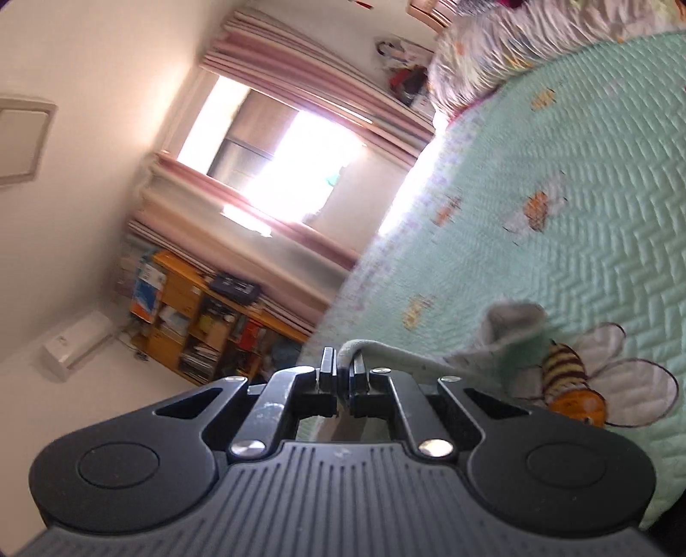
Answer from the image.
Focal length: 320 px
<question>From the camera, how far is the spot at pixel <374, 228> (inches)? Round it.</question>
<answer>105 inches.</answer>
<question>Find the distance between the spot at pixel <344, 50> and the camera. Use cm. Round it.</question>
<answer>221 centimeters.</answer>
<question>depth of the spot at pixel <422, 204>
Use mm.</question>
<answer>1127 millimeters.</answer>
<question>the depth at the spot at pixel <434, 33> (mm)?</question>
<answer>1635 millimeters.</answer>
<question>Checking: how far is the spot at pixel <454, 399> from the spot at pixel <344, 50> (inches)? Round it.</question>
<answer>115 inches.</answer>
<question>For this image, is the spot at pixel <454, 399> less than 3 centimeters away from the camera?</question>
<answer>Nope.</answer>
